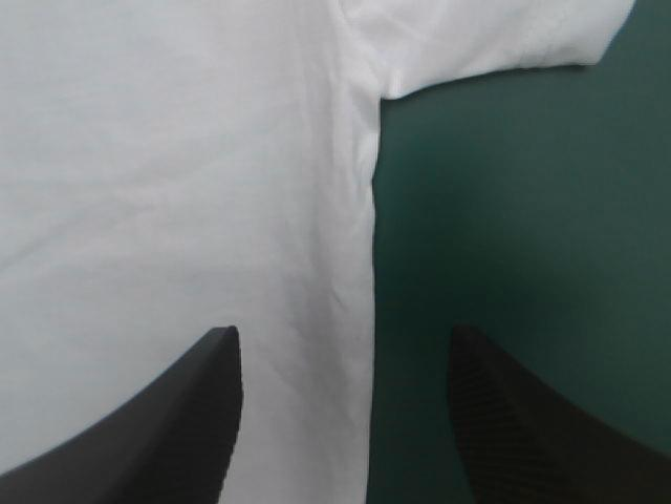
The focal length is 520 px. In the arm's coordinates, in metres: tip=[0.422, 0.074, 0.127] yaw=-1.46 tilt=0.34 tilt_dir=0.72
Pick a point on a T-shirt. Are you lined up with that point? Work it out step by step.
T-shirt: pixel (190, 142)
Where the gripper would land: (364, 318)
Offset right in the image ≈ -0.059 m
Offset up in the image ≈ 0.055 m
Image right, in the arm's axes = (cos(yaw), sin(yaw)) = (cos(-1.46), sin(-1.46)) = (0.111, -0.994)
Image up, in the arm's axes = (-sin(yaw), cos(yaw)) = (0.994, 0.111)
Move = offset right × image right + offset up × image up = -0.059 × (0.111, -0.994) + 0.055 × (0.994, 0.111) = (0.048, 0.065) m
Goal = tip + move = (0.422, 0.074) + (0.048, 0.065) = (0.470, 0.139) m
Distance to move = √(0.048² + 0.065²) = 0.081 m
Lined up (within 0.02 m)? 0.081 ≥ 0.02, so no
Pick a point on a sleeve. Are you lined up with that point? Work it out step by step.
Sleeve: pixel (417, 44)
Where the gripper would land: (364, 318)
Offset right in the image ≈ 0.014 m
Offset up in the image ≈ 0.084 m
Image right, in the arm's axes = (cos(yaw), sin(yaw)) = (cos(-1.46), sin(-1.46)) = (0.111, -0.994)
Image up, in the arm's axes = (-sin(yaw), cos(yaw)) = (0.994, 0.111)
Move = offset right × image right + offset up × image up = 0.014 × (0.111, -0.994) + 0.084 × (0.994, 0.111) = (0.085, -0.005) m
Goal = tip + move = (0.422, 0.074) + (0.085, -0.005) = (0.507, 0.069) m
Distance to move = √(0.085² + (-0.005)²) = 0.085 m
Lined up (within 0.02 m)? 0.085 ≥ 0.02, so no
